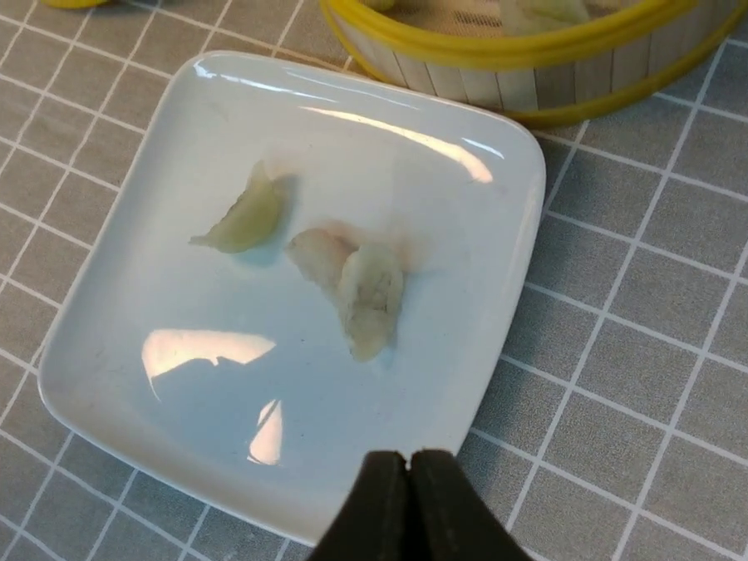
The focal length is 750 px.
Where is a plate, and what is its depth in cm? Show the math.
Location: (109, 332)
Endpoints: (204, 501), (392, 88)
Size in pixels = √((392 − 204)² + (501 − 88)²) = 454 px
Real size ≈ 23.7 cm
Distance from the camera = focal length × real size / size in pixels = 750 × 23.7 / 454 = 39.2 cm
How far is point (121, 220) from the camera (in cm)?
43.5
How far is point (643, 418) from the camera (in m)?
0.348
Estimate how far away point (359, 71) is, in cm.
43.7
